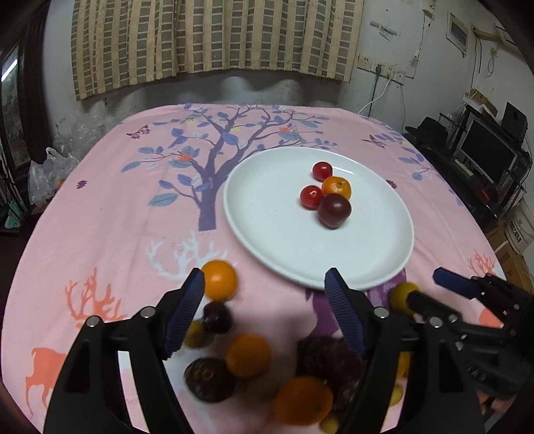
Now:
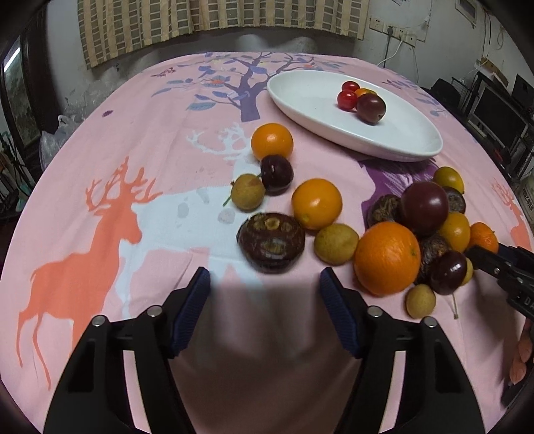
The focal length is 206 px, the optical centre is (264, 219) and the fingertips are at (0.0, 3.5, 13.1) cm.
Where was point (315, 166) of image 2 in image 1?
[261, 300]
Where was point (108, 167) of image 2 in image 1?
[81, 270]
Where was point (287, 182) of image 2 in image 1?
[226, 330]
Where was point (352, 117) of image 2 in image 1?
[314, 221]
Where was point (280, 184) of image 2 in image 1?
[220, 332]
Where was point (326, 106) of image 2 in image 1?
[288, 206]
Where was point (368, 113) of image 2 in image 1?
[331, 218]
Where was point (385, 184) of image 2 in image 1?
[330, 315]
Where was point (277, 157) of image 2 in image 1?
[218, 305]
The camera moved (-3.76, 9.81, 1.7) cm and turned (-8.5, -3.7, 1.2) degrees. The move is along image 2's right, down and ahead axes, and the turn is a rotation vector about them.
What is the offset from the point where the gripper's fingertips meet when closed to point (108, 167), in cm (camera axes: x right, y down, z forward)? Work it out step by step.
Same point in image 1: (81, 270)
Lens distortion: too large to triangulate
Depth ≈ 17.6 cm
Right of the camera ≈ -17.4 cm
Down from the camera ≈ -5.8 cm
Offset = (right, down, depth) − fingertips = (-17.4, -5.8, 17.6) − (0.0, 3.5, 13.1) = (-17.4, -9.3, 4.5) cm
If I closed now, would that point be between the fingertips? no
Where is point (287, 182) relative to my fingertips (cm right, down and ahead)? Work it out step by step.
Same point in image 1: (226, 330)
Lens distortion: too large to triangulate
Depth ≈ 15.2 cm
Right of the camera = (x − centre x) × depth / focal length = (287 − 264) × 15.2 / 206 = 1.7 cm
Down from the camera = (y − centre y) × depth / focal length = (182 − 219) × 15.2 / 206 = -2.7 cm
Offset = (right, down, depth) − fingertips = (1.7, -2.7, 15.2) − (0.0, 3.5, 13.1) = (1.7, -6.2, 2.1) cm
If I closed now, would that point be between the fingertips? no
